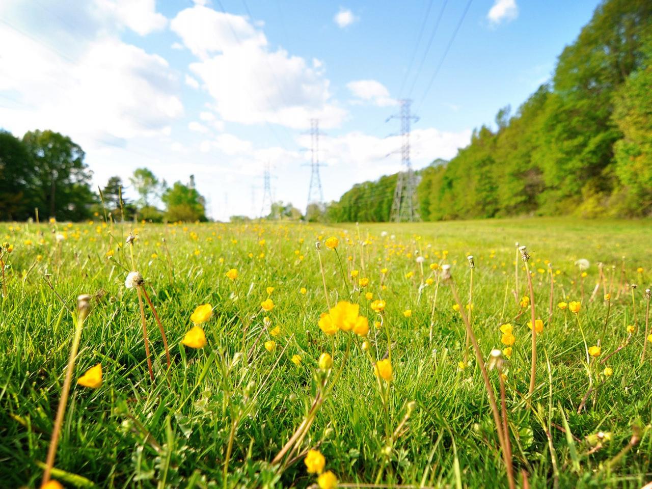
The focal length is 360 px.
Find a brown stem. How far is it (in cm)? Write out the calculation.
Position in the image: (144, 334)
Edges: (138, 286), (153, 381)
Apparent size = √((153 − 138)² + (381 − 286)²) = 96 px
Real size ≈ 16.0 cm
Distance = focal length × real size ÷ apparent size = 360 × 16.0 ÷ 96 = 60.0 cm
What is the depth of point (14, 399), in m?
0.585
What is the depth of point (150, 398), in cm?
59.5
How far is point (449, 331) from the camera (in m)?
0.708
